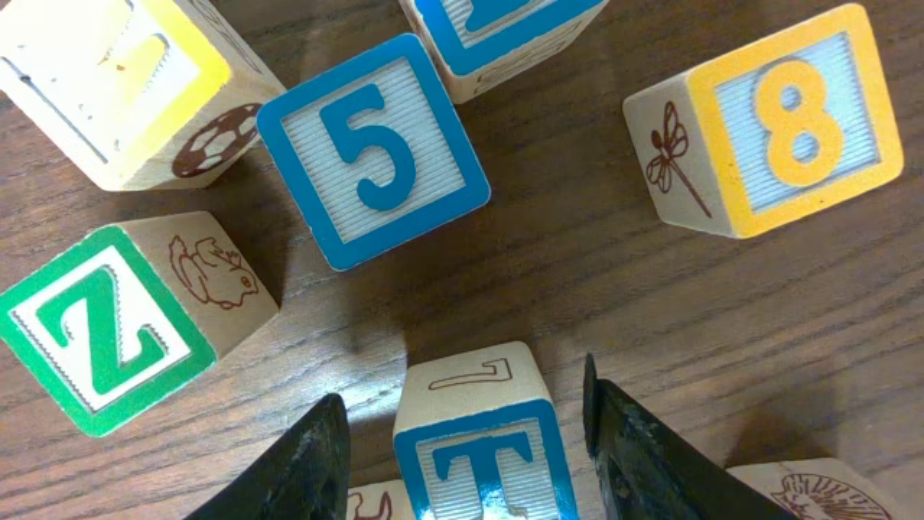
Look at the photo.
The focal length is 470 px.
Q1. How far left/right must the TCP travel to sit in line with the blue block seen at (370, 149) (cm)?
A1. 1.4 to the left

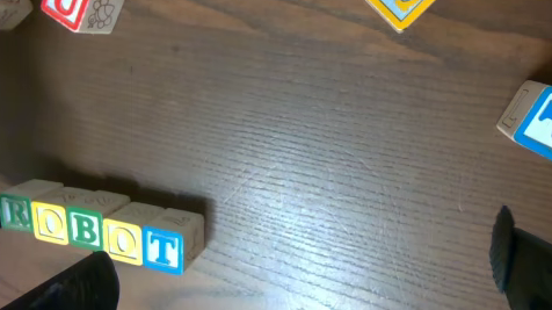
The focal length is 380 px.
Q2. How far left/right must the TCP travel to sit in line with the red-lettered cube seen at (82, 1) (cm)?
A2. 12.3 to the left

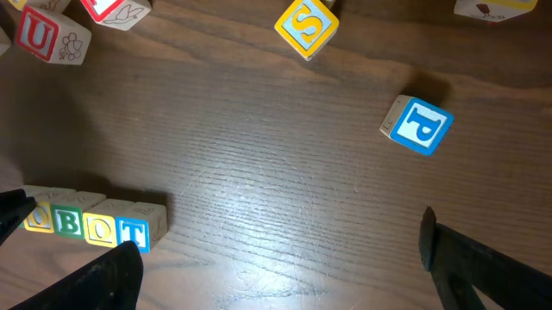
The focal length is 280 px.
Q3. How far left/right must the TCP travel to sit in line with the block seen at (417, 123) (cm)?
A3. 9.0 to the right

